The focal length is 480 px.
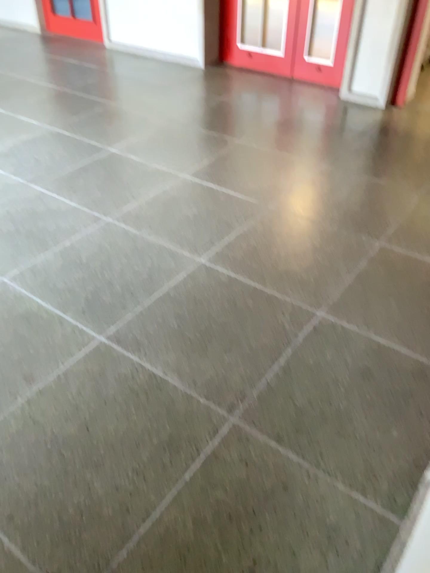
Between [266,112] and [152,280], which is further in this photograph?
[266,112]

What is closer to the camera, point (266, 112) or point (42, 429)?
point (42, 429)

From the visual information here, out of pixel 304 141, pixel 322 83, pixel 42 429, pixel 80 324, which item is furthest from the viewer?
pixel 322 83

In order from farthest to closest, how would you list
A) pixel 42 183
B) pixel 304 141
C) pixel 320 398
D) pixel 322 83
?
pixel 322 83, pixel 304 141, pixel 42 183, pixel 320 398

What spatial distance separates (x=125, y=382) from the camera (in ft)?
6.01

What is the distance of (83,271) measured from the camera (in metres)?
2.37

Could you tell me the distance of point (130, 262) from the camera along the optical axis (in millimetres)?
2434

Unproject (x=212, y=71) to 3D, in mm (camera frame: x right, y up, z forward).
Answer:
(-13, 2126, 4879)

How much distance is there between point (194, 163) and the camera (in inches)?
133

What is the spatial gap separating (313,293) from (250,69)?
3468 mm

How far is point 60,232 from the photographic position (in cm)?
265

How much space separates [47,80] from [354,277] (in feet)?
13.1

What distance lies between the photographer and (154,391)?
5.89 ft

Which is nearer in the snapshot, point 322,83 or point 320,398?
point 320,398

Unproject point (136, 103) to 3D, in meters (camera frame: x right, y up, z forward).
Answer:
(-0.69, 1.58, 4.26)

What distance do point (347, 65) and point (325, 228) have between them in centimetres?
238

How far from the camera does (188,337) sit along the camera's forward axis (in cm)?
202

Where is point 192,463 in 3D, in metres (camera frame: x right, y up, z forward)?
(-0.07, -0.60, 1.56)

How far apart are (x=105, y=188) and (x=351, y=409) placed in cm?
208

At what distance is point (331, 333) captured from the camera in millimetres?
2043

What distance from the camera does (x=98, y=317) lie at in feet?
6.98

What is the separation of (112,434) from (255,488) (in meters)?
0.52

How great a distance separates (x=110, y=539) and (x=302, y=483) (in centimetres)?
60
